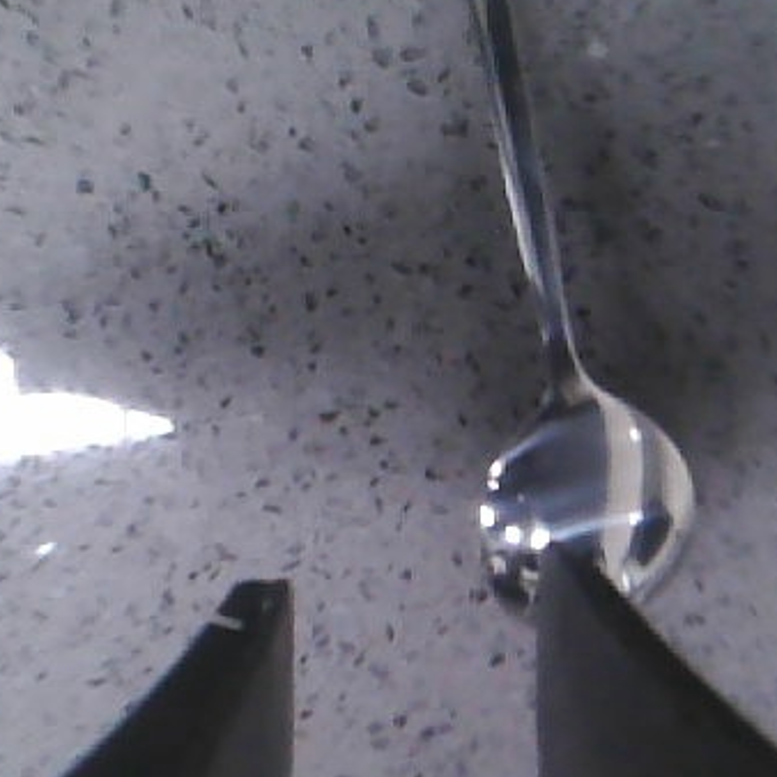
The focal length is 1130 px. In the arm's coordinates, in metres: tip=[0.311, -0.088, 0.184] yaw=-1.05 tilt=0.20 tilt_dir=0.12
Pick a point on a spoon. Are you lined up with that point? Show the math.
Spoon: at (594, 481)
Spot straight below the gripper: (389, 465)
Gap right in the picture ≈ 0.035 m
Gap up in the picture ≈ -0.004 m
Picture right, in the arm's axes = (cos(yaw), sin(yaw)) = (cos(-1.05), sin(-1.05)) = (0.498, -0.867)
Picture up, in the arm's axes = (-sin(yaw), cos(yaw)) = (0.867, 0.498)
Move = gap right * picture right + gap up * picture up = 0.035 * (0.498, -0.867) + (-0.004) * (0.867, 0.498) = (0.014, -0.032) m
New position = tip + move = (0.311, -0.088) + (0.014, -0.032) = (0.325, -0.120) m
Length of the move = sqrt(0.014^2 + (-0.032)^2) = 0.035 m
Lined up (within 0.02 m)? 0.035 >= 0.02, so no
